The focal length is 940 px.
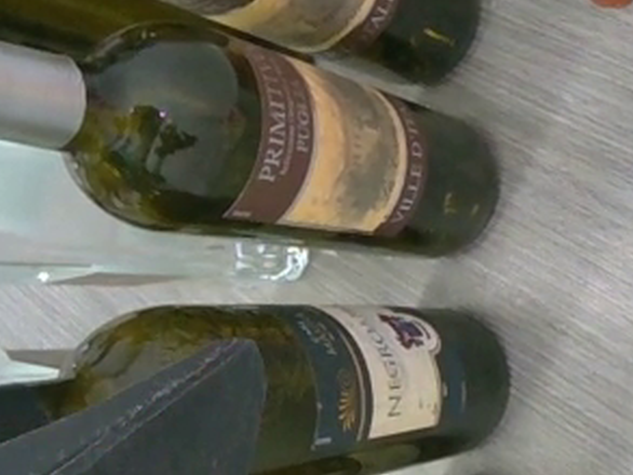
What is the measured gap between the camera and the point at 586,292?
0.428 m

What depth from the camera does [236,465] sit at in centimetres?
14.7

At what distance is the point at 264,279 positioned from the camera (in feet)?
1.825

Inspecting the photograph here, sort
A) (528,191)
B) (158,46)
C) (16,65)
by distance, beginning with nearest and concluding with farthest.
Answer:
(16,65) → (158,46) → (528,191)

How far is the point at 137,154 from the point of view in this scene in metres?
0.323

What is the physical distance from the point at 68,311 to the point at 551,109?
0.369 m

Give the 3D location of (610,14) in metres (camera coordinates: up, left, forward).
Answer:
(0.108, -0.140, 0.430)

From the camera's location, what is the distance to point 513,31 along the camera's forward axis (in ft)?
1.524

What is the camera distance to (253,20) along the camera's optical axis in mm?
390

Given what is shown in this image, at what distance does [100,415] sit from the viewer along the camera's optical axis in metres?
0.117

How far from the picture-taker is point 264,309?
0.359m

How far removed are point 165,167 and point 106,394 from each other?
7.5 cm

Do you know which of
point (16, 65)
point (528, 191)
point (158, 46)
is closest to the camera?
point (16, 65)

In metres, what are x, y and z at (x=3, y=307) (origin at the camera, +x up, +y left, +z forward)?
(-0.049, 0.209, 0.715)

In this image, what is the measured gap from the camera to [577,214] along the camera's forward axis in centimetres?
43.4

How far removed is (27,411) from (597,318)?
25.2 centimetres

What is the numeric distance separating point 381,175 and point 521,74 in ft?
0.392

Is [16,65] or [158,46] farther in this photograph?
[158,46]

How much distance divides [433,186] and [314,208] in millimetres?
74

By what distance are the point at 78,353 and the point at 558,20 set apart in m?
0.269

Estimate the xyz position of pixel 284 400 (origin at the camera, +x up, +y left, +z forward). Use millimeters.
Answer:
(-55, 9, 328)
